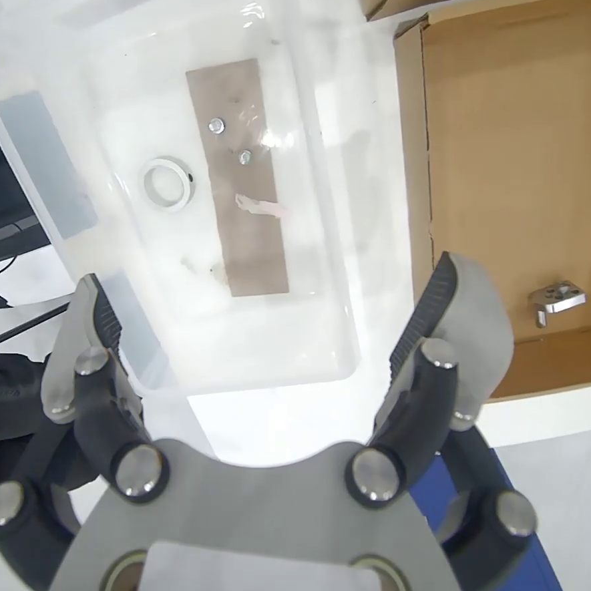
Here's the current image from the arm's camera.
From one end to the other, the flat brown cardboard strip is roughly 21.4 cm.
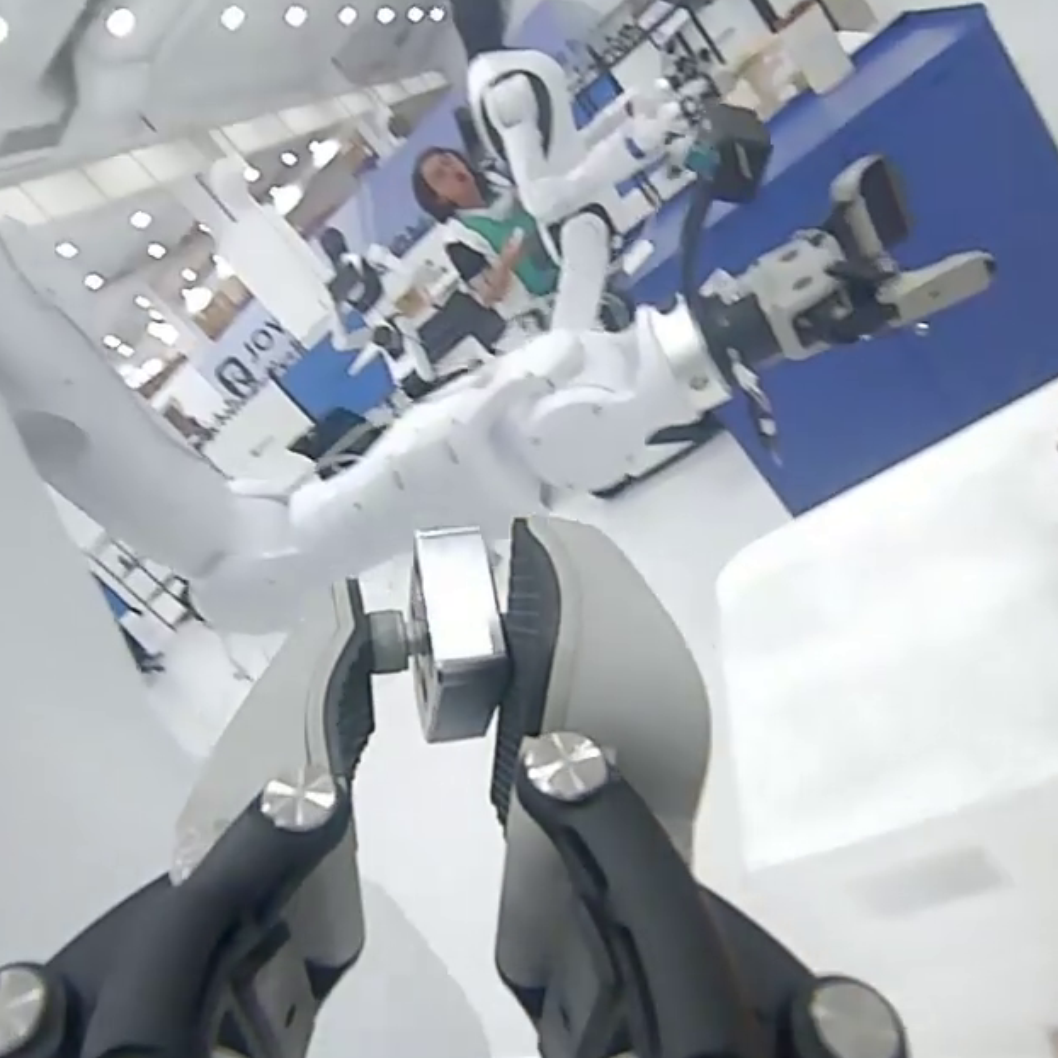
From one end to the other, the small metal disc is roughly 3.3 cm.
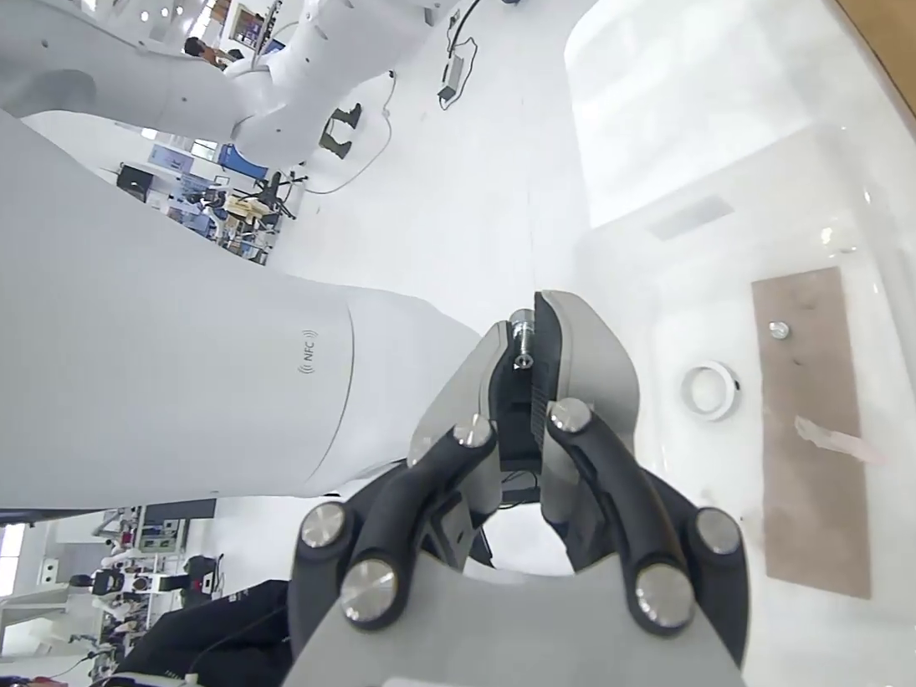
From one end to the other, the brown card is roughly 21.6 cm.
